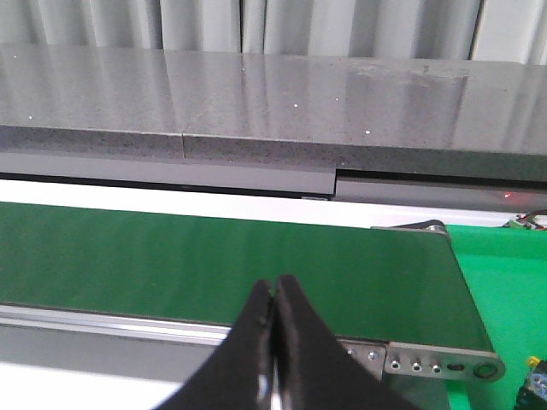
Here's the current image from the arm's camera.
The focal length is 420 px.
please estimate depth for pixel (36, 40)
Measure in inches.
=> Around 47.2 inches.
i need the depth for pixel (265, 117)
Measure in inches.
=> Around 25.6 inches.
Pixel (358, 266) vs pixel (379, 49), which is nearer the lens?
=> Pixel (358, 266).
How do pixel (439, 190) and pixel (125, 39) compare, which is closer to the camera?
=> Pixel (439, 190).
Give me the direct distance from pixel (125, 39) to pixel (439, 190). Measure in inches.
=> Around 37.7 inches.
